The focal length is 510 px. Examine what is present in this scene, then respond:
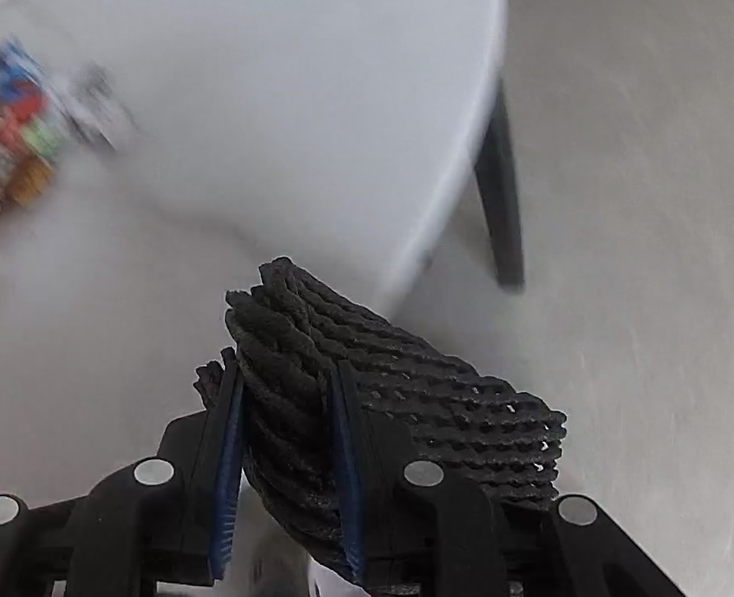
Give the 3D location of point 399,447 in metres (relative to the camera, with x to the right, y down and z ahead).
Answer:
(0.006, 0.027, 0.090)

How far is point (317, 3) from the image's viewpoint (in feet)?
1.088

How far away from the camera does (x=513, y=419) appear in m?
0.135

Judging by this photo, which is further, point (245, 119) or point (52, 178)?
point (52, 178)

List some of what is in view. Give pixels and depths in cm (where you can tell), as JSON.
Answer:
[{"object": "black mesh bag", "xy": [409, 392]}, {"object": "dark table leg", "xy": [502, 187], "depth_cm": 65.6}]

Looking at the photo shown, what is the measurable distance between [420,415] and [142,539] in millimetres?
86

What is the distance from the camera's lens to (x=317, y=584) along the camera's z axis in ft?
1.294

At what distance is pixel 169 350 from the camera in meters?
0.251

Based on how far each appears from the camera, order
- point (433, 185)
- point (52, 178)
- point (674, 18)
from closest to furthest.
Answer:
point (433, 185)
point (52, 178)
point (674, 18)

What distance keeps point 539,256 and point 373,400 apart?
0.950m

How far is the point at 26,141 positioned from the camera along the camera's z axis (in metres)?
0.329

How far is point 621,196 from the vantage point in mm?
1005

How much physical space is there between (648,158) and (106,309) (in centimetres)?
115.3

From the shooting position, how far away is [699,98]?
1027 mm

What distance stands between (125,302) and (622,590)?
11.03 inches

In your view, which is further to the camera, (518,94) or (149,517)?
(518,94)

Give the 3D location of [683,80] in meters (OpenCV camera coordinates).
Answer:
(0.869, -0.537, 1.058)

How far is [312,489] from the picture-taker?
11.7cm
